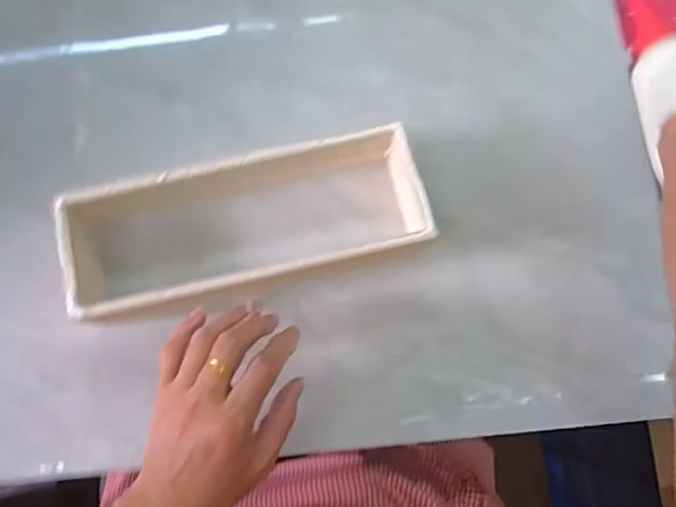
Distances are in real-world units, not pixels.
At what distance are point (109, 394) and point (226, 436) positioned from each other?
6.31 inches

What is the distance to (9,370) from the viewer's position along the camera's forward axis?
414 mm

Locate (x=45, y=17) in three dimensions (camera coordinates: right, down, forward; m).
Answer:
(-0.288, -0.232, 0.498)

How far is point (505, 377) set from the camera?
43.3 cm

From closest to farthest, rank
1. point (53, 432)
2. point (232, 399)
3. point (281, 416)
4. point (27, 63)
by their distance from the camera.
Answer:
point (232, 399), point (281, 416), point (53, 432), point (27, 63)

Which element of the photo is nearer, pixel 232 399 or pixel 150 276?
pixel 232 399

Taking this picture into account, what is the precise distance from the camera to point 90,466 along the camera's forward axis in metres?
0.407

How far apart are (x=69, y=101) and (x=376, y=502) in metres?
0.454

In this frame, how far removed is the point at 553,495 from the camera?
101.8 centimetres

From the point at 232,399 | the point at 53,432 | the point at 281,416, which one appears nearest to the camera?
the point at 232,399

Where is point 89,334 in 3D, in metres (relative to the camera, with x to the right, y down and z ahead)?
(-0.206, 0.067, 0.421)

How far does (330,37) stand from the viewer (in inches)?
19.09

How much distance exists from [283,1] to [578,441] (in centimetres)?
81.8

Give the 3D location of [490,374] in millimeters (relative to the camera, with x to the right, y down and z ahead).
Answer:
(130, 103, 433)

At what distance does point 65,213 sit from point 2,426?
7.23 inches

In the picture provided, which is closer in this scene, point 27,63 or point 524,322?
point 524,322

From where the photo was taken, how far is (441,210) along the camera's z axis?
1.455 feet

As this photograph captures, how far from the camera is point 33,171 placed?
1.501ft

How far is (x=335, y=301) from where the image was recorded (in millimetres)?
428

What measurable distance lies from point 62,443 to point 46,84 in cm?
32.4

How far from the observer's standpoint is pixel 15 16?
1.614 ft

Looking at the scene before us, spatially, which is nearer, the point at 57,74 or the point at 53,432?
the point at 53,432

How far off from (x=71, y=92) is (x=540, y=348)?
486 millimetres
